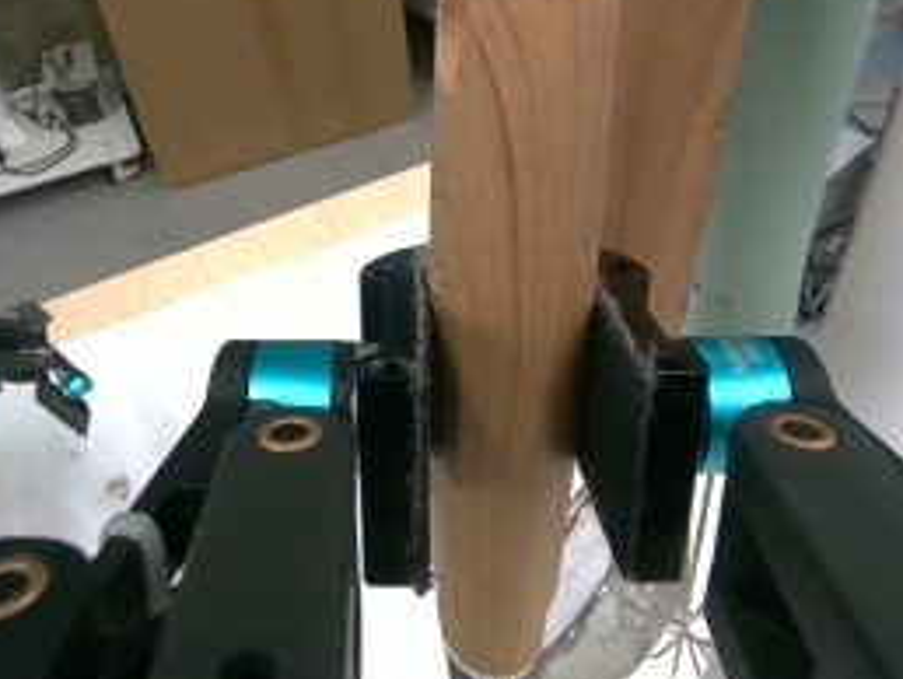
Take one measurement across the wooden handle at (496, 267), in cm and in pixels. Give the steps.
Physical span ≈ 1.9 cm
Opposite edges: (427, 264), (592, 273)
Apparent span = √((592 − 427)² + (273 − 264)²) = 165 px
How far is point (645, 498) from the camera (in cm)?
8.0
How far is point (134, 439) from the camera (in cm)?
55.7
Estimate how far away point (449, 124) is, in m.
0.082
